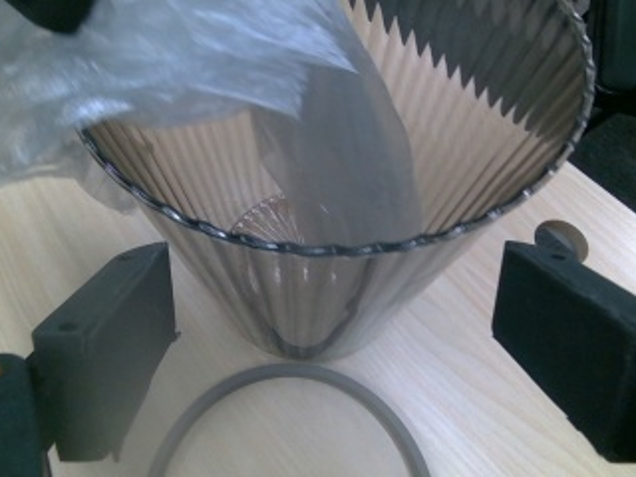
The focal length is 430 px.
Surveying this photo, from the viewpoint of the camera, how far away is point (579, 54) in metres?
0.172

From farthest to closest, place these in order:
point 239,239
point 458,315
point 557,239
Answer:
point 557,239 > point 458,315 > point 239,239

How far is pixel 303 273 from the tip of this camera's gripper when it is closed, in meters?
0.026

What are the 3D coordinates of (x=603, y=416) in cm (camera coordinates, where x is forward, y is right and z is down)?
(7.3, 4.6, 2.9)

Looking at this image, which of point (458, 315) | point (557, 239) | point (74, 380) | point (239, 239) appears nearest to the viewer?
point (74, 380)

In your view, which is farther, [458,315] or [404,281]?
[458,315]

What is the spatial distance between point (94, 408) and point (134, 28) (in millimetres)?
125

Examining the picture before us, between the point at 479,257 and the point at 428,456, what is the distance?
0.180 metres

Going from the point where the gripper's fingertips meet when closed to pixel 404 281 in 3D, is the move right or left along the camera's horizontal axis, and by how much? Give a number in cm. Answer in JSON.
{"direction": "right", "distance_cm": 2.8}

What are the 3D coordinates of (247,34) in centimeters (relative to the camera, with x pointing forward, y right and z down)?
(14.8, -2.5, -7.1)

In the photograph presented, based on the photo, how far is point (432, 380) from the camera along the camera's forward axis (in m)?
0.357

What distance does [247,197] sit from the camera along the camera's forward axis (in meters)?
0.391

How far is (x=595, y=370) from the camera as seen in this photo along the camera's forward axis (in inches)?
2.92

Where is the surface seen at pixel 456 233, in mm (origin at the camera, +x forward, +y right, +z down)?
(131, 41, -1)

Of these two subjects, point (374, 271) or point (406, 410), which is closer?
point (374, 271)

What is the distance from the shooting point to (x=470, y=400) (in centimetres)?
35.1

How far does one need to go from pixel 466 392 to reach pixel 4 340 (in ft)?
1.276

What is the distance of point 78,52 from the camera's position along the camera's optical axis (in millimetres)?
140

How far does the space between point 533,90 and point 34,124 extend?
20.0 cm

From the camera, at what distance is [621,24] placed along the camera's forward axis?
93.2 cm

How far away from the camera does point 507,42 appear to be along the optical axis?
20.6 cm

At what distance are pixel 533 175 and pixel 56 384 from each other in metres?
0.158

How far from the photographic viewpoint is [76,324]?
0.208ft

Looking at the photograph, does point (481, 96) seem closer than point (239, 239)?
No

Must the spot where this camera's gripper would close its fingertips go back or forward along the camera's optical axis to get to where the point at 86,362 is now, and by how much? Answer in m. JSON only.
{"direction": "back", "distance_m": 0.050}

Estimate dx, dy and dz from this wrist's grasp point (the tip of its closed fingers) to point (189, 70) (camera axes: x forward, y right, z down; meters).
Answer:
(0.033, -0.047, -0.064)

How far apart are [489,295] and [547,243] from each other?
3.47 inches
